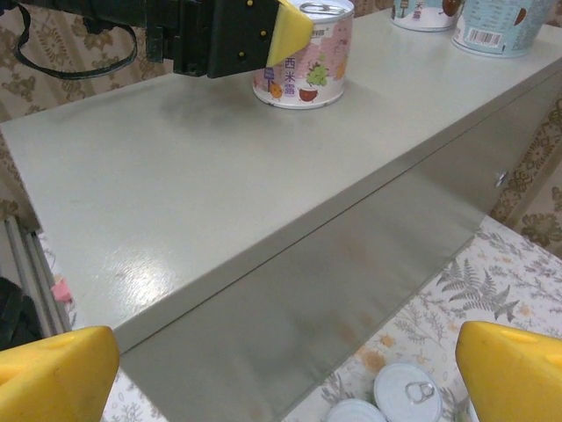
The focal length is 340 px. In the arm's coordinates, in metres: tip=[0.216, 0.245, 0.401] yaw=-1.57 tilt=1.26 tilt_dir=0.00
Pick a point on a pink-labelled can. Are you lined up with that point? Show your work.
Pink-labelled can: pixel (303, 74)
Where the gripper would land, going straight down: (287, 390)
Error right in the picture ≈ 0.014 m
Error up in the picture ≈ 0.194 m
Picture right, in the arm's axes = (cos(yaw), sin(yaw)) = (cos(-1.57), sin(-1.57)) = (0.001, -1.000)
Picture up, in the arm's axes = (-sin(yaw), cos(yaw)) = (1.000, 0.001)
Move = error right × picture right + error up × picture up = 0.014 × (0.001, -1.000) + 0.194 × (1.000, 0.001) = (0.194, -0.014) m
Goal = tip + move = (0.216, 0.245) + (0.194, -0.014) = (0.410, 0.231) m
Distance to move = √(0.194² + (-0.014)²) = 0.195 m
Lined up (within 0.02 m)? 0.195 ≥ 0.02, so no
